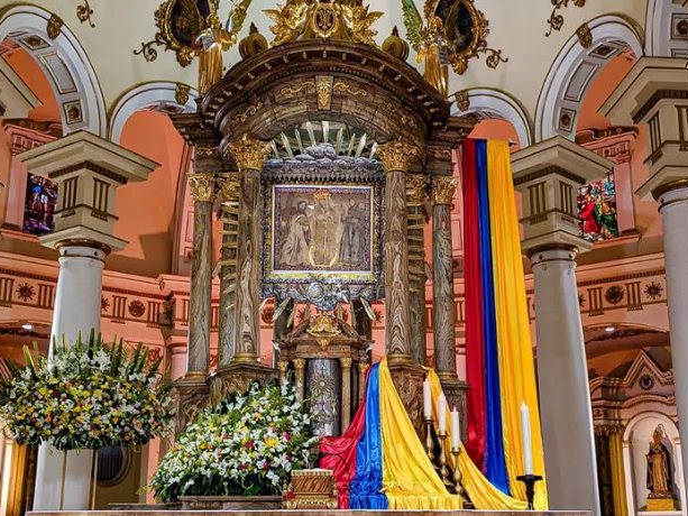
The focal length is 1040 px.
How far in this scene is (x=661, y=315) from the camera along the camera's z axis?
18118mm

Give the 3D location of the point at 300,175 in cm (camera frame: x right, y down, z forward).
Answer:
(-47, -88, 1110)

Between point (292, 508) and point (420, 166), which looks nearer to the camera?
point (292, 508)

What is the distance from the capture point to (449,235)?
1103 centimetres

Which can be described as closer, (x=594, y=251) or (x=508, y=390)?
(x=508, y=390)

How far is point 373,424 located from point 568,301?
17.2 feet

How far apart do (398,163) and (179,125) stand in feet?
8.43

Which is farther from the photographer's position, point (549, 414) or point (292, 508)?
point (549, 414)

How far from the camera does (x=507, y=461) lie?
10.1m

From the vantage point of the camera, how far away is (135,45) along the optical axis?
44.3ft

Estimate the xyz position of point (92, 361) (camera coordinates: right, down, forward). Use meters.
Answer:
(-2.44, 1.01, 10.08)

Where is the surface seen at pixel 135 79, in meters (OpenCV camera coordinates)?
(-2.73, -2.34, 13.55)

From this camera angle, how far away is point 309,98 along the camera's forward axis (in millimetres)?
10482

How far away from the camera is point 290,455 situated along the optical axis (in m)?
8.78

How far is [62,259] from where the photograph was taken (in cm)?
1310

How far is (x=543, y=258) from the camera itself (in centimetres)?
1371

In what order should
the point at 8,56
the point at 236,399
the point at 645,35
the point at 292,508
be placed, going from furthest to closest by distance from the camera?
the point at 8,56 → the point at 645,35 → the point at 236,399 → the point at 292,508

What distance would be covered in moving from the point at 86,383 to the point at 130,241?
939 cm

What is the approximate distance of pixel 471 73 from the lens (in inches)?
555

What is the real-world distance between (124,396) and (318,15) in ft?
14.3

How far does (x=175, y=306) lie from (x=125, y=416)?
342 inches

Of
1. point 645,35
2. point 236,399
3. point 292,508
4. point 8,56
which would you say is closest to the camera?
point 292,508

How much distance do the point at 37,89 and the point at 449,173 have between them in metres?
10.2
